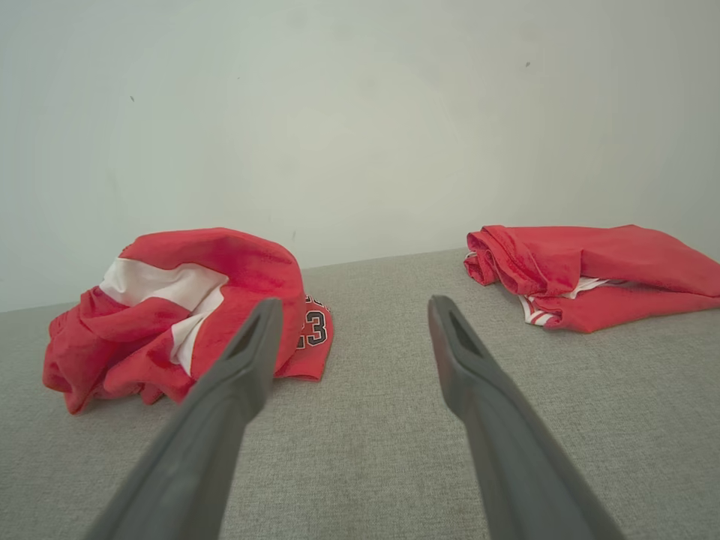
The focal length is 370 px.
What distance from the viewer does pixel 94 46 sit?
542 mm

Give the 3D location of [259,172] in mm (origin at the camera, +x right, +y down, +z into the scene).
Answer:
(-160, -154, 600)

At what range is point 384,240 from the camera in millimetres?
635

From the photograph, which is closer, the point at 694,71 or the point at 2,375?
the point at 2,375

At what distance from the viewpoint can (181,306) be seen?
0.258m

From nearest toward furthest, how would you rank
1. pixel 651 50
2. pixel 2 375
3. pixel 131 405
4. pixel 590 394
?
1. pixel 590 394
2. pixel 131 405
3. pixel 2 375
4. pixel 651 50

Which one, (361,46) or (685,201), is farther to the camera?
(685,201)

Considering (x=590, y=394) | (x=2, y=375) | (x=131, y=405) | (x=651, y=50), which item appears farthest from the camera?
(x=651, y=50)

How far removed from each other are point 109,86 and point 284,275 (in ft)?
1.676

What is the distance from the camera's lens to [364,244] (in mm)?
638

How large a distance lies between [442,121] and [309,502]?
0.534 m

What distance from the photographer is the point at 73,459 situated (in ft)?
0.768

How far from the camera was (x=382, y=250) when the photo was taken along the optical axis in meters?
0.640

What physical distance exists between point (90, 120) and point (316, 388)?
58.8cm

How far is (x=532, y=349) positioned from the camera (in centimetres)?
26.5

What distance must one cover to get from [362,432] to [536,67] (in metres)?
0.558

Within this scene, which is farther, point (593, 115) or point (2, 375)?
point (593, 115)

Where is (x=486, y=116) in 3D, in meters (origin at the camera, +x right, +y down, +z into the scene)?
(0.188, -0.228, 0.560)

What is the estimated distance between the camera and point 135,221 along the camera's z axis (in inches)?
24.92

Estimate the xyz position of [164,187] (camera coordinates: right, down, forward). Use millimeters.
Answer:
(-317, -134, 611)

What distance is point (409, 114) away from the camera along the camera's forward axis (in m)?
0.563

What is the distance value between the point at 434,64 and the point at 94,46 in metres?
0.487

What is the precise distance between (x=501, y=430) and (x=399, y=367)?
20.4cm
